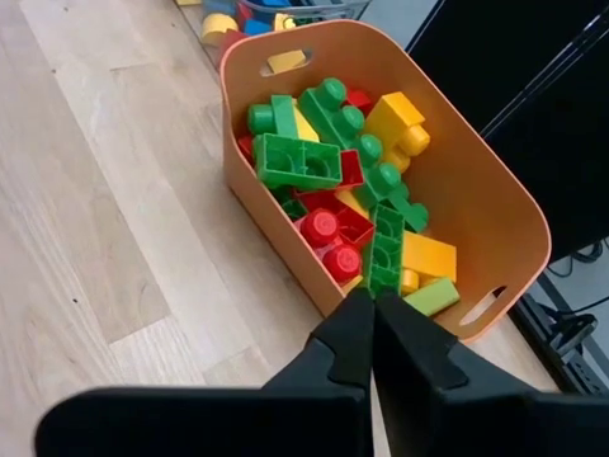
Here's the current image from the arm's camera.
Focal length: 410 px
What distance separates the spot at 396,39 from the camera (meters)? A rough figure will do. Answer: 2.08
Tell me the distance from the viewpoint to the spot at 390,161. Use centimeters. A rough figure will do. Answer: 39
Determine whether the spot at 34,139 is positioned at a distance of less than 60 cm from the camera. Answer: yes
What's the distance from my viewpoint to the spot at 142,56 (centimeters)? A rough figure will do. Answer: 43
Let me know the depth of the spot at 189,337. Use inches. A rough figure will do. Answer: 13
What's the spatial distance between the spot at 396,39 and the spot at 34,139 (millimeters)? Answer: 2061
